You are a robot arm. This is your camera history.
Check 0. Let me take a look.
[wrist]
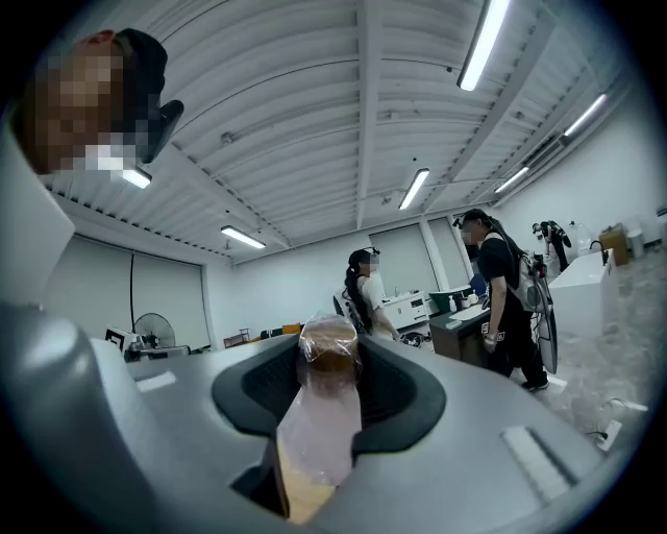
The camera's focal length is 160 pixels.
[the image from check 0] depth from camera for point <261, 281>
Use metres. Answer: 4.33 metres
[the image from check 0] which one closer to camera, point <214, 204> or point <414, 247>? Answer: point <214, 204>
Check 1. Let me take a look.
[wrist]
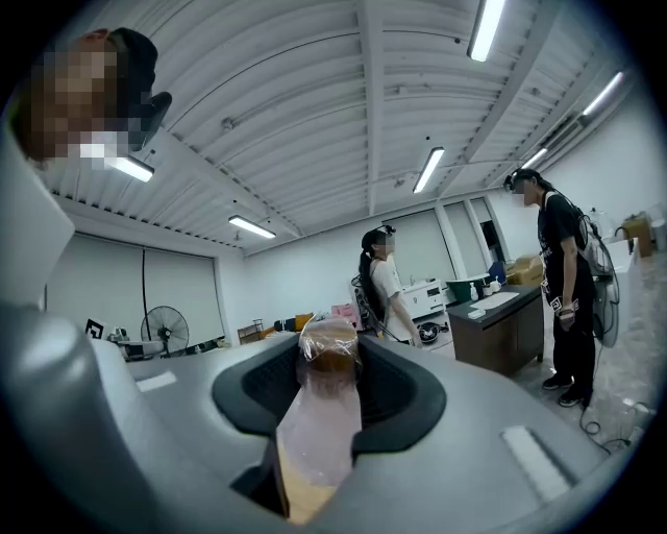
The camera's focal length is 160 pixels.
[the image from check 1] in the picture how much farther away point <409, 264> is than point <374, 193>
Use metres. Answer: 1.03 metres
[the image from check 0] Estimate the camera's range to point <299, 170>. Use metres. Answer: 1.94 metres
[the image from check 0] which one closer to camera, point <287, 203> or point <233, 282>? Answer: point <287, 203>
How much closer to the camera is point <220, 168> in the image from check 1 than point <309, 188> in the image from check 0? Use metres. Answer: 0.79 metres
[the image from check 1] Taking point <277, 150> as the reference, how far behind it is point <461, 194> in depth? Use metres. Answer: 1.95 metres
